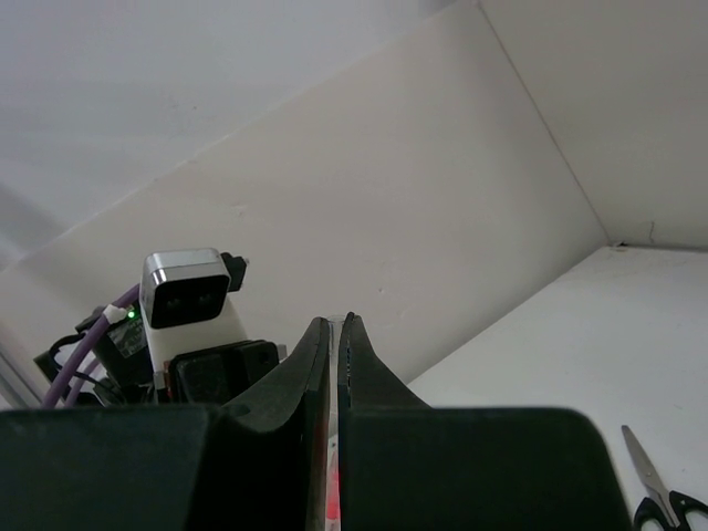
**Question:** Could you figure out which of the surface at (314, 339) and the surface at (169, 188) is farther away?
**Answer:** The surface at (169, 188).

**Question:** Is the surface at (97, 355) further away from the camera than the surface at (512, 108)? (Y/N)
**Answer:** N.

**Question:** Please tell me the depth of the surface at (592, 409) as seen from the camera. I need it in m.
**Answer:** 0.510 metres.

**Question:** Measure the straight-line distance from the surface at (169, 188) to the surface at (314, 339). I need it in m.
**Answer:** 0.725 metres.

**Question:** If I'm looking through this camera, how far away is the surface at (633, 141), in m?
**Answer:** 0.698 metres.

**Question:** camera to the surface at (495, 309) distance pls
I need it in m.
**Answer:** 0.865 metres.

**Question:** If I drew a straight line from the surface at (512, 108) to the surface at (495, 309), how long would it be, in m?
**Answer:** 0.393 metres.

